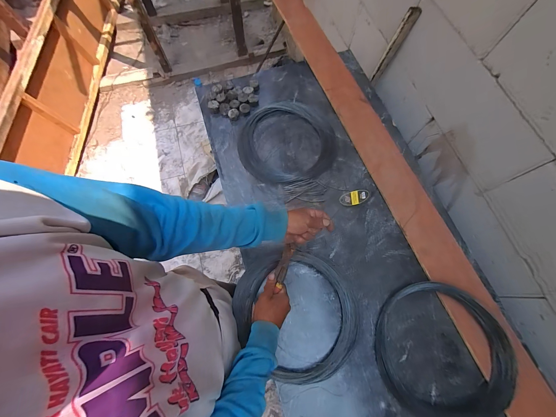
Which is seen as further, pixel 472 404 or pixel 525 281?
pixel 525 281

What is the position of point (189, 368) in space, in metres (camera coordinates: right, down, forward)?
(-0.110, 0.200, 0.295)

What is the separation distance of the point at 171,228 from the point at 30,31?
1.623 meters

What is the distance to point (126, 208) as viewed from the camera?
0.342 metres

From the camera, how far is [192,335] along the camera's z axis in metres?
0.327

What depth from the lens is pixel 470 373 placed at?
21.59 inches

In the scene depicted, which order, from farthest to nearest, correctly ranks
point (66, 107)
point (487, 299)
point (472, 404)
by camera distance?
point (66, 107), point (487, 299), point (472, 404)

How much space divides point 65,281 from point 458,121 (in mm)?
939

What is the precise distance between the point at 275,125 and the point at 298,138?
0.091m

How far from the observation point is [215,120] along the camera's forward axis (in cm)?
78.9

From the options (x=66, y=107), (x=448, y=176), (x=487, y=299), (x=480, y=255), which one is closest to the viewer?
(x=487, y=299)

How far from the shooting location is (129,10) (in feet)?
5.792

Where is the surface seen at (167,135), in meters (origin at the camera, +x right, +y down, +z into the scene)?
(-0.757, -0.500, 1.618)

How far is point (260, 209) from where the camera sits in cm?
47.5

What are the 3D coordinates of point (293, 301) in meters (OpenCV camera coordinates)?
(0.040, 0.241, 0.609)

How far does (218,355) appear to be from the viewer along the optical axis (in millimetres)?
369

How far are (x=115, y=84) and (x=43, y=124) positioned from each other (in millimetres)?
541

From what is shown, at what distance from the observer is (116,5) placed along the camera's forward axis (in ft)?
5.591

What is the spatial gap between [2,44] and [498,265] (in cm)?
287.8

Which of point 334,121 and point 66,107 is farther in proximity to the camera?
point 66,107

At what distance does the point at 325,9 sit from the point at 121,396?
1.652 meters

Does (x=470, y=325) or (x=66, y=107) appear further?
(x=66, y=107)

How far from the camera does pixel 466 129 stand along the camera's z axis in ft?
2.278
